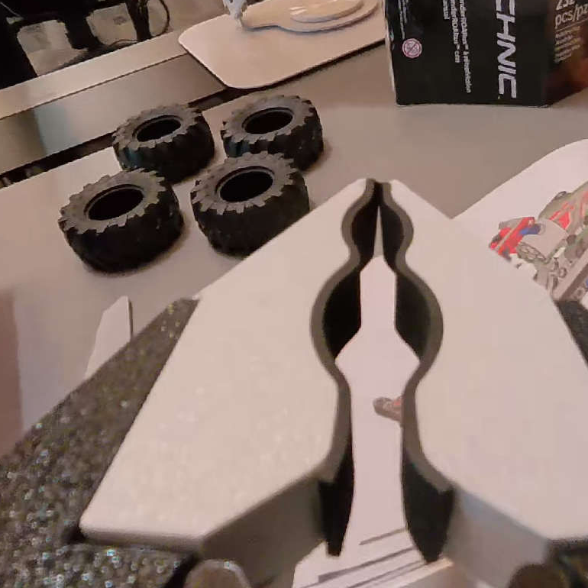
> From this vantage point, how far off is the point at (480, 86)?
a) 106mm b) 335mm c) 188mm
b
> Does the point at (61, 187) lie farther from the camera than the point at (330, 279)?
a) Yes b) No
a
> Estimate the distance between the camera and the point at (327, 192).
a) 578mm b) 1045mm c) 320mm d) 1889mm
c
